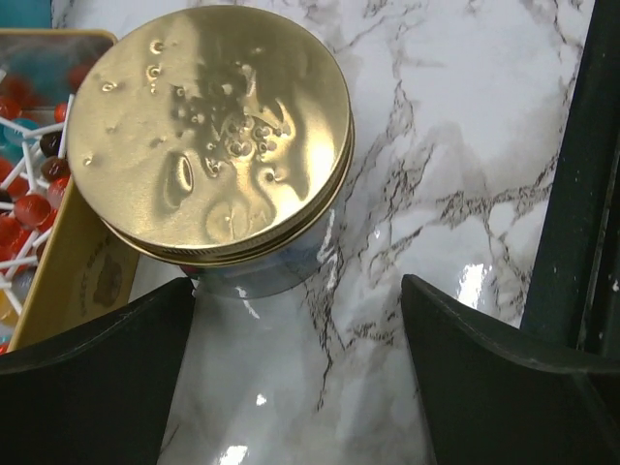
Measured from the camera, the black rail near (x=581, y=193) is 16.8 centimetres away.
Measured in 3D, the distance from the black rail near (x=581, y=193) to the gold lid near (x=208, y=136) is 16.2 centimetres.
The gold lid near (x=208, y=136) is at a depth of 10.5 centimetres.
The point at (x=541, y=171) and the point at (x=148, y=181) are 16.3 centimetres apart.
